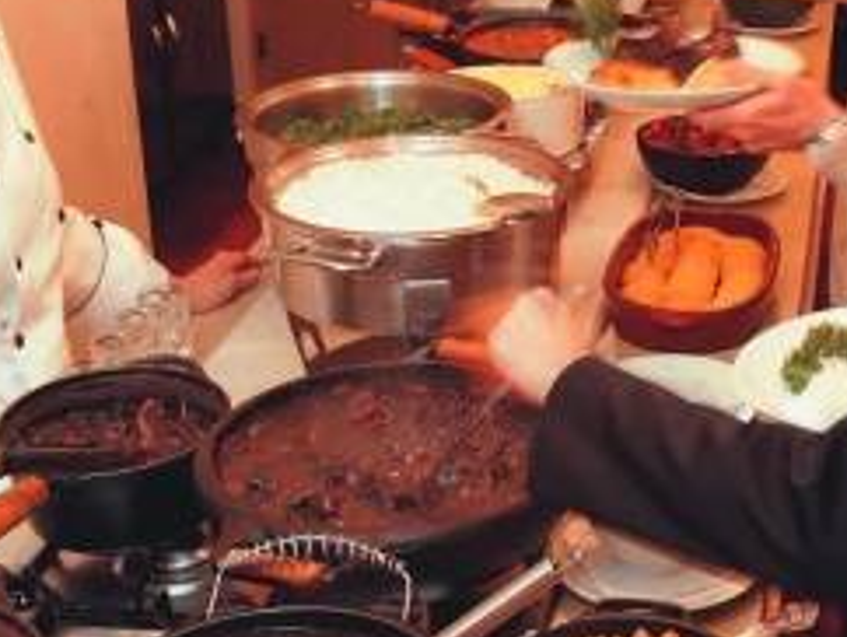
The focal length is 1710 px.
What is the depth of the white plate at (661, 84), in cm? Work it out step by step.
Edges: (550, 73), (802, 66)
Actual size ≈ 36.8 cm
Apparent size = √((802 - 550)² + (73 - 66)²) = 252 px
Distance from the camera = focal length · actual size / apparent size = 1710 · 36.8 / 252 = 249.7 cm
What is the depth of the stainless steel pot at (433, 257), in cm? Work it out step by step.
Edges: (262, 218), (566, 218)
Actual size ≈ 35.2 cm
Apparent size = 566 - 262 = 304 px
Distance from the camera = focal length · actual size / apparent size = 1710 · 35.2 / 304 = 198.0 cm
